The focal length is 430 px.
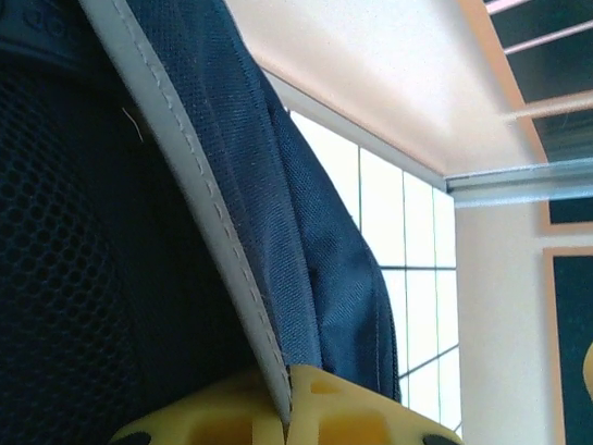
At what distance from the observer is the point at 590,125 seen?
1.400ft

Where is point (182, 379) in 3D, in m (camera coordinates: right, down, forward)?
(-0.021, 0.028, 0.076)

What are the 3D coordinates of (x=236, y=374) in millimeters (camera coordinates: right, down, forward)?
(-12, 30, 83)

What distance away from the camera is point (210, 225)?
64 mm

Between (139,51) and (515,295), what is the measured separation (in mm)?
660

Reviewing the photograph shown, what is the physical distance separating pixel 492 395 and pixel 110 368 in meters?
0.671

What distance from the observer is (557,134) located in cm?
45.0

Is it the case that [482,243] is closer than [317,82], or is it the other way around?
[317,82]

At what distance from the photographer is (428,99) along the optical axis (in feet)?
1.108

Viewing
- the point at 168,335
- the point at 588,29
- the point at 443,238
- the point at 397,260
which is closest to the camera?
the point at 168,335

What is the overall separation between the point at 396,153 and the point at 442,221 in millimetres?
161

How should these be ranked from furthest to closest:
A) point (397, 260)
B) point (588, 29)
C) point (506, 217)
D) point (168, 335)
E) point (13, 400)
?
1. point (506, 217)
2. point (397, 260)
3. point (588, 29)
4. point (168, 335)
5. point (13, 400)

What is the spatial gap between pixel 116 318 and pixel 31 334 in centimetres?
1.3

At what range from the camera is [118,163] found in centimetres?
7.2

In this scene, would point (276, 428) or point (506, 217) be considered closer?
point (276, 428)

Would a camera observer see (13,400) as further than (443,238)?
No

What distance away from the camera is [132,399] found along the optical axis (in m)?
0.067

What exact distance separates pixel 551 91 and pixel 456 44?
0.131 metres

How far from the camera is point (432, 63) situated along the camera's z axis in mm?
281

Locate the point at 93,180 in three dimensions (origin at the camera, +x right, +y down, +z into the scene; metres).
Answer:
(-0.032, -0.007, 0.067)

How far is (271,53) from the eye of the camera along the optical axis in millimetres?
248

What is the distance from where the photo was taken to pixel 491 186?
2.053 ft

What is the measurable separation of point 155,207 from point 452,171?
21.68 inches
